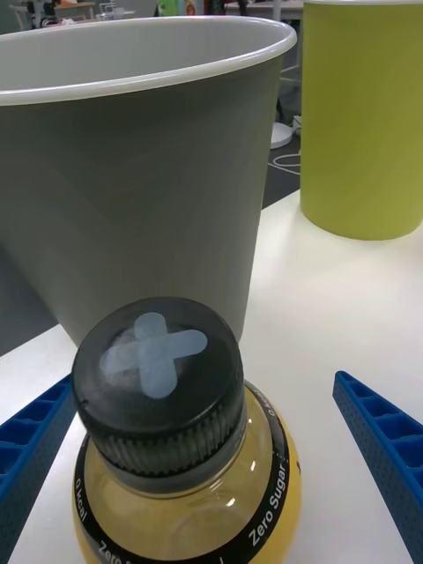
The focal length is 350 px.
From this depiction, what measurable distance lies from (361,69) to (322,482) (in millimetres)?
329

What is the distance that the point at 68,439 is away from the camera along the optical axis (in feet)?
0.85

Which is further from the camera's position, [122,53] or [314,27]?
[314,27]

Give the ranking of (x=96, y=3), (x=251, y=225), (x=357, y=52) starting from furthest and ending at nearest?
(x=96, y=3) > (x=357, y=52) > (x=251, y=225)

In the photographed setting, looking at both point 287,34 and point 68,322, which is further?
point 68,322

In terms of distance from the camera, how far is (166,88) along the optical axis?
0.389 feet

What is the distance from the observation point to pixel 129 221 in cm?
15.8

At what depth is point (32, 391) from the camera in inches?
11.53

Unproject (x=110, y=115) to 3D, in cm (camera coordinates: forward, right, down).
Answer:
(11.9, -3.4, -5.8)

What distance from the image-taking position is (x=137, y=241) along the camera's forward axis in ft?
0.55

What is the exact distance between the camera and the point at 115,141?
0.416ft

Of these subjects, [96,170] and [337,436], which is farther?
[337,436]

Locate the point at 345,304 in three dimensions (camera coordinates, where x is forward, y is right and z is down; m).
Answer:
(0.341, 0.134, 0.020)

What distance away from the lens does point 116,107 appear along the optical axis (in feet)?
0.39

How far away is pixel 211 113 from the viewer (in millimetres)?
137

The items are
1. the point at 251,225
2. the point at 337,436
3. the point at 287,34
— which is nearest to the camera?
the point at 287,34

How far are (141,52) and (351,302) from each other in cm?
28.8

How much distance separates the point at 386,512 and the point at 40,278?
0.825ft

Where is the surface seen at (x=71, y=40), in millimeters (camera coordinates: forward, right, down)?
(256, -103, -182)

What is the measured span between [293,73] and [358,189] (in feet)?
12.61

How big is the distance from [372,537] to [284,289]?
0.708 feet

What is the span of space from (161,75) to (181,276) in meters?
0.10

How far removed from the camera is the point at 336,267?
1.259ft
